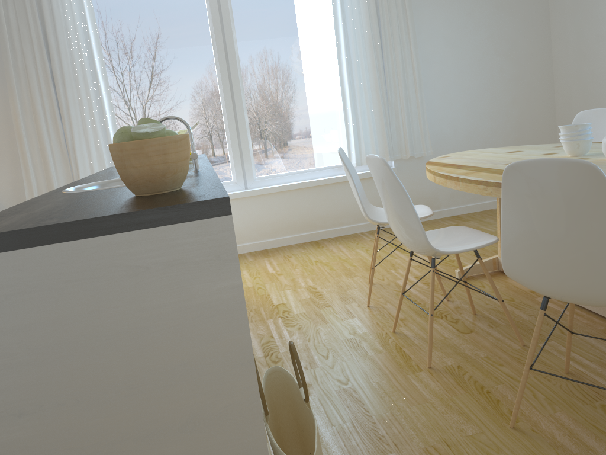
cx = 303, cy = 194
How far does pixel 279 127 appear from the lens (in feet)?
15.2

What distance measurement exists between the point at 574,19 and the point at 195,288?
4754 millimetres

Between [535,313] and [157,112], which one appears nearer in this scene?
[535,313]

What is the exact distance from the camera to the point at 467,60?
15.9 feet

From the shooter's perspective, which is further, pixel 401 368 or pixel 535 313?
pixel 535 313

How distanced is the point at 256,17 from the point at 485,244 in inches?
122

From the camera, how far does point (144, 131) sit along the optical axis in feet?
4.20

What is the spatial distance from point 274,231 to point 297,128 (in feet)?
3.10

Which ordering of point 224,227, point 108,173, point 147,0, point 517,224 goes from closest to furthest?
point 224,227 → point 517,224 → point 108,173 → point 147,0

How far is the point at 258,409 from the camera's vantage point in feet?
3.85

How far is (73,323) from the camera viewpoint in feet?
3.51

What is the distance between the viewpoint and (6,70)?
401cm

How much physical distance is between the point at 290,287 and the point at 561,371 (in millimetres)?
1830

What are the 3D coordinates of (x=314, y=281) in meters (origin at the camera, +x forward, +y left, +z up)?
(3.56, -0.08, -0.59)

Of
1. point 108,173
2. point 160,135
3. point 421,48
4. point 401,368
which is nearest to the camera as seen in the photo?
point 160,135

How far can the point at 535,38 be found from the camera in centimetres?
495

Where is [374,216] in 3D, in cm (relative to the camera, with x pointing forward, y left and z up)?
(314, -43, -13)

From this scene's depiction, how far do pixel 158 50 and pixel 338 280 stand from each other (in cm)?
245

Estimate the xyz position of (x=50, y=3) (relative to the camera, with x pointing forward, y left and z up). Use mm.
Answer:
(4026, 1940, 1463)

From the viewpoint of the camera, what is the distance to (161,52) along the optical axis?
438 centimetres

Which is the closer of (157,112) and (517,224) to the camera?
(517,224)

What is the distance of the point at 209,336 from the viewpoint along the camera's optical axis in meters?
1.13

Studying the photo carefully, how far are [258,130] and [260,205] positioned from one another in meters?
0.66
